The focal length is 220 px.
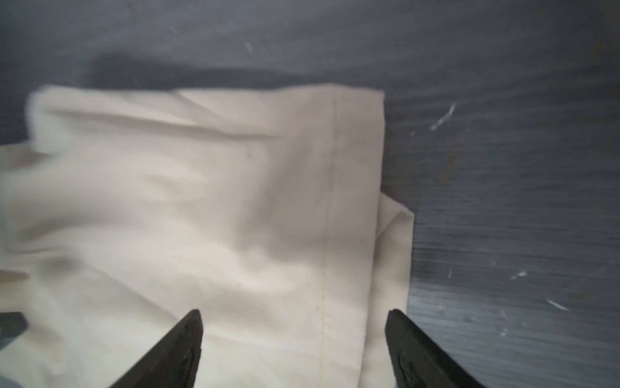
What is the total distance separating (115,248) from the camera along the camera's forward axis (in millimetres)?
140

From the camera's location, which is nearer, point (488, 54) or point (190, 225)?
point (488, 54)

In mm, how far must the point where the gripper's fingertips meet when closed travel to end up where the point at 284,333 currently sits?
40

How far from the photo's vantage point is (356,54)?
97 millimetres

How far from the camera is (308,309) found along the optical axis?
0.399 feet

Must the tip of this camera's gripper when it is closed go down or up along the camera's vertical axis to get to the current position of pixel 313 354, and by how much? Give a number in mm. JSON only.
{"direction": "down", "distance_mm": 35}

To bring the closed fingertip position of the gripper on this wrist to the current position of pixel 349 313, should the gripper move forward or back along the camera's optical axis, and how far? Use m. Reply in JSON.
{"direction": "forward", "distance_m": 0.024}

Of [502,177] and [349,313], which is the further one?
[349,313]

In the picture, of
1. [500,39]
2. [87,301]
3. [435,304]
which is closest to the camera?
[500,39]

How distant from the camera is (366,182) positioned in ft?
0.350

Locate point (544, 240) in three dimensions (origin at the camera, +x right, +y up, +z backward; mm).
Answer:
(100, -17, -88)

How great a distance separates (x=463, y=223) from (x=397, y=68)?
7.0cm

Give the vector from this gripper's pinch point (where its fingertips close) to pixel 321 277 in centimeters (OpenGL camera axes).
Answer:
(1.3, 0.8, -2.4)

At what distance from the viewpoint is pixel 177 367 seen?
0.073 m

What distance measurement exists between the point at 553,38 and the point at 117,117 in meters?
0.203

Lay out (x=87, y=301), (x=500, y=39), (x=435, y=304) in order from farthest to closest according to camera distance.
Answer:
1. (x=87, y=301)
2. (x=435, y=304)
3. (x=500, y=39)

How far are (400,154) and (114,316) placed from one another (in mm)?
208

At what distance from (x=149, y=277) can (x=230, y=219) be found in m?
0.071

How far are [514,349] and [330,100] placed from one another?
0.448 ft

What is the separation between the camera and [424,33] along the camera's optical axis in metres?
0.088

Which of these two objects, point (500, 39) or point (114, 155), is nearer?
point (500, 39)

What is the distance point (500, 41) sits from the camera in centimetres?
8.1

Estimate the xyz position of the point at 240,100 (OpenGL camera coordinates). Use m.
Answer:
(-0.030, 0.046, -0.112)

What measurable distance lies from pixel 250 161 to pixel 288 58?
5.1 cm

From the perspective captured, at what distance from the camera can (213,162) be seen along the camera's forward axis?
0.114 meters

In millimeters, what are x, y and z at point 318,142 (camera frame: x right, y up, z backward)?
(10, 24, -107)

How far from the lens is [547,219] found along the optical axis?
86 mm
